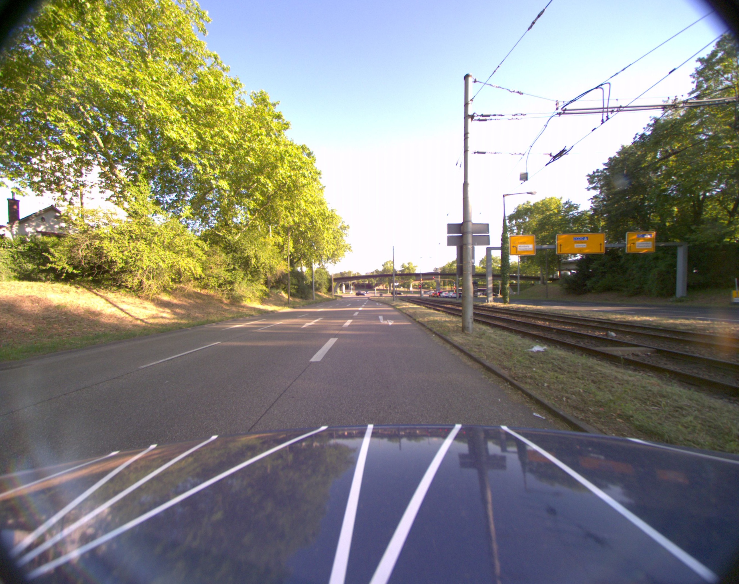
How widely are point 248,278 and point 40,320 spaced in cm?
1584

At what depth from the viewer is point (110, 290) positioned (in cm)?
1512

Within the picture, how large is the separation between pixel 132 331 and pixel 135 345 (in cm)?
295

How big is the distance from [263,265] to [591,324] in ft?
81.9

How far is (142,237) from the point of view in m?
16.2

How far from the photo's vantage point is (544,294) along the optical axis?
1878 inches

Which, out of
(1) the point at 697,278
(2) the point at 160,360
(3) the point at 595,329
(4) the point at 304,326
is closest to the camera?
(2) the point at 160,360

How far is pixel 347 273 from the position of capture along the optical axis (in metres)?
77.2

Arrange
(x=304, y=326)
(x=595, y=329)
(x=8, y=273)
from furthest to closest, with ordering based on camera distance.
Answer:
(x=8, y=273) > (x=304, y=326) > (x=595, y=329)

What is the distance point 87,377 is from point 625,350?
12.9m

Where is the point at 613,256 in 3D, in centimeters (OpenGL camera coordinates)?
(3461, 546, -3696)

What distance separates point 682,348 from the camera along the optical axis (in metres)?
7.03

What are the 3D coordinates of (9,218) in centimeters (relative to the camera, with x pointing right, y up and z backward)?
(-2825, 600, -2030)

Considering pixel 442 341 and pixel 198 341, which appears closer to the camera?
pixel 442 341

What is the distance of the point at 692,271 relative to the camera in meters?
27.1

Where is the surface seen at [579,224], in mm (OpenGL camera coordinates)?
(30941, 10403, -38471)

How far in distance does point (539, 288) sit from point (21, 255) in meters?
66.7

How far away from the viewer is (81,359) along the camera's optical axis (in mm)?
7528

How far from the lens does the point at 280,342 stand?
30.1 ft

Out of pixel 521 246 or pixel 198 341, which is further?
pixel 521 246

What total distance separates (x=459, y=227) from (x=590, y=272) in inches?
1661

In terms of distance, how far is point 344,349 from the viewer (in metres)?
7.63
